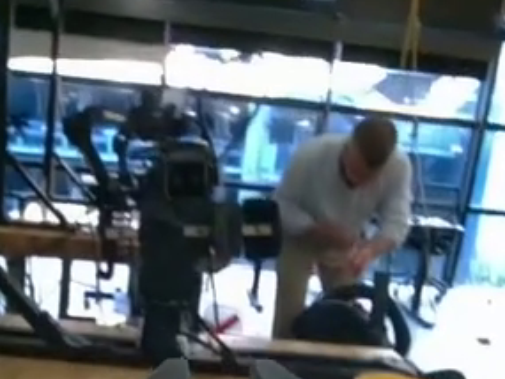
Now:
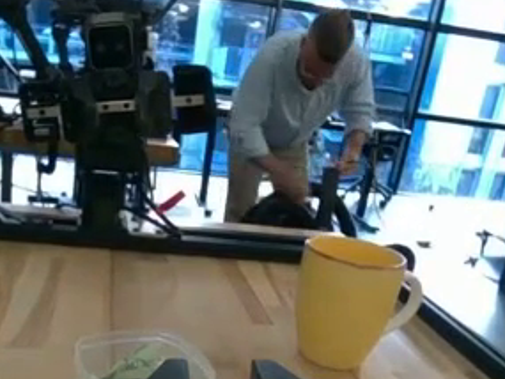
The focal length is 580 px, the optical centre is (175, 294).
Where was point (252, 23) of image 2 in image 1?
[300, 122]
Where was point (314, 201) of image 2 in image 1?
[366, 302]
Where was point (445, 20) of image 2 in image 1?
[492, 118]
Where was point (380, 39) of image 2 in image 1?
[427, 134]
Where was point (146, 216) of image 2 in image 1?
[201, 340]
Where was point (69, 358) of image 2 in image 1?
out of view
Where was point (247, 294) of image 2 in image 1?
out of view
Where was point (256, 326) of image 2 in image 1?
out of view
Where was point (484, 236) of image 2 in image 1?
out of view
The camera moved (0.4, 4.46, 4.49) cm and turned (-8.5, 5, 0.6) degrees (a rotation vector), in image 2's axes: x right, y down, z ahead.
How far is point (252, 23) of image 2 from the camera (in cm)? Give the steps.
Same point in image 1: (300, 122)
Lens distortion: small
Corrected for the turn = (300, 122) rotated by (8.5, -5, -0.6) degrees = (251, 26)
Disparity in y = 26 - 23 = 3 px, too small to triangulate
Estimated depth ≈ 445.2 cm
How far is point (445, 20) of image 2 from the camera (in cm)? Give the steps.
Same point in image 1: (492, 118)
Lens distortion: small
Corrected for the turn = (492, 118) rotated by (8.5, -5, -0.6) degrees = (443, 26)
Disparity in y = 26 - 20 = 6 px, too small to triangulate
Estimated depth ≈ 436.5 cm
